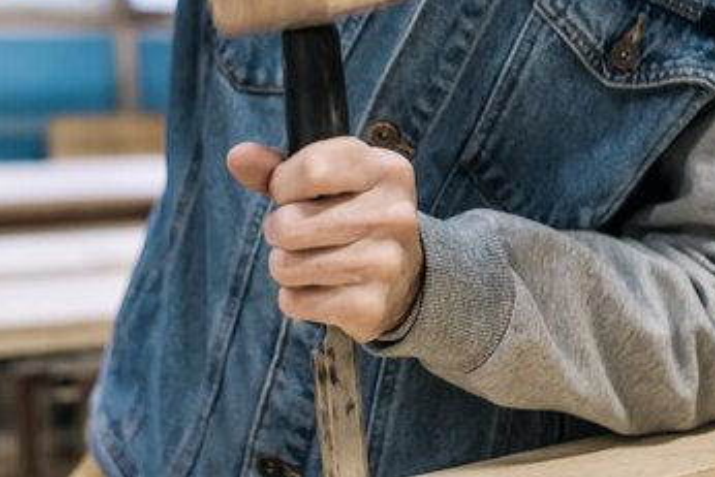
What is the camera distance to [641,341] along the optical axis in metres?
0.74

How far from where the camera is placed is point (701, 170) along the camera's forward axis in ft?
2.64

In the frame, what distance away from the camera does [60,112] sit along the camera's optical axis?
12.2ft

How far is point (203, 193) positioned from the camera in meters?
0.93

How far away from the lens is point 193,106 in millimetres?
951

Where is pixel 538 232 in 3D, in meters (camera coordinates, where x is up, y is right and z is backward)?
(0.00, 0.11, -0.71)

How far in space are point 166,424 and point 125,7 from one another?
3037 millimetres

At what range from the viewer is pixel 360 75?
2.70 ft

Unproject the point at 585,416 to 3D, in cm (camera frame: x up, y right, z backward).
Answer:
(-11, 14, -77)

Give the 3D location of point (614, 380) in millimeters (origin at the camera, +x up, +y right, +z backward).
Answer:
(-88, 159, -764)

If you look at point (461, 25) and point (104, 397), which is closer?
point (461, 25)

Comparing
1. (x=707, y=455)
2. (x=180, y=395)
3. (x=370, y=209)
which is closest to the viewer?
(x=370, y=209)

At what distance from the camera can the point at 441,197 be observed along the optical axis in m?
0.84

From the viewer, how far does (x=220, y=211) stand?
2.95ft

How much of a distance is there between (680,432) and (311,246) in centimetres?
35

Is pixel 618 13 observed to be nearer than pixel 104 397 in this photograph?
Yes

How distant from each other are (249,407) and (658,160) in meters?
0.34

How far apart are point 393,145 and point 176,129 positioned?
22 centimetres

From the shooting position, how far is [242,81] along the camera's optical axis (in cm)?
86

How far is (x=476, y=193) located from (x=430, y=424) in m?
0.16

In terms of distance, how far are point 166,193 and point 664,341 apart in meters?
0.42

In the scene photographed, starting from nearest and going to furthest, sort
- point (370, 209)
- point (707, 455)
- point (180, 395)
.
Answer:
point (370, 209) → point (707, 455) → point (180, 395)
